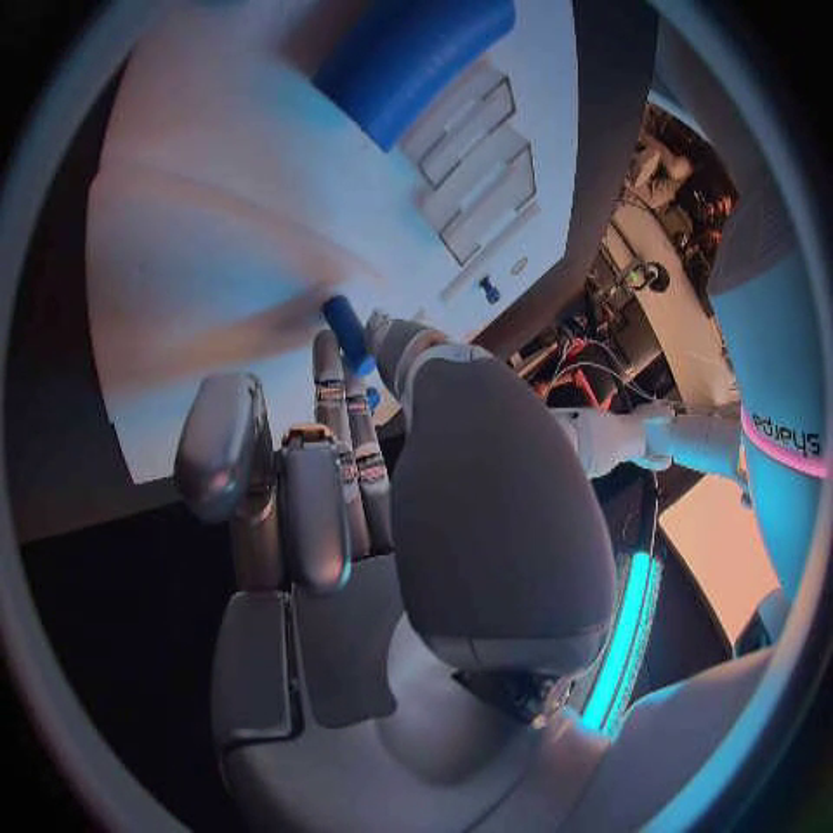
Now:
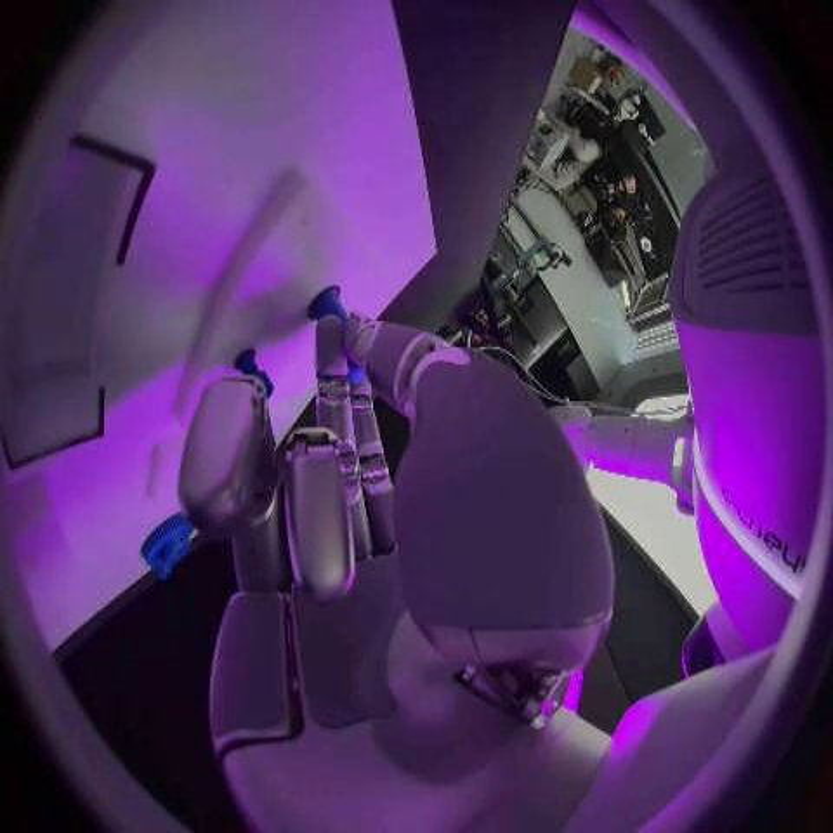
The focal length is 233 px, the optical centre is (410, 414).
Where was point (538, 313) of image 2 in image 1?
[633, 333]
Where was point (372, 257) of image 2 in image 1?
[539, 248]
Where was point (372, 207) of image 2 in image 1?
[548, 221]
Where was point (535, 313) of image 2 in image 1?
[630, 333]
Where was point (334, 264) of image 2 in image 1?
[527, 246]
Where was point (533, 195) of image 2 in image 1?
[630, 211]
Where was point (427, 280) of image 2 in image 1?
[554, 274]
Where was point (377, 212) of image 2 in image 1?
[549, 224]
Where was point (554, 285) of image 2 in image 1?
[650, 307]
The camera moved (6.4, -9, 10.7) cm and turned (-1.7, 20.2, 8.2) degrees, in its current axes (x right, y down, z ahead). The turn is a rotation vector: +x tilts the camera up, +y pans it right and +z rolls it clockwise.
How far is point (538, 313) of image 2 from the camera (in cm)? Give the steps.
Same point in image 1: (633, 333)
Lens distortion: too large to triangulate
Estimated depth ≈ 121.0 cm
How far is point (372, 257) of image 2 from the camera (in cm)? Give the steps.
Same point in image 1: (539, 248)
Lens distortion: too large to triangulate
Estimated depth ≈ 13.2 cm
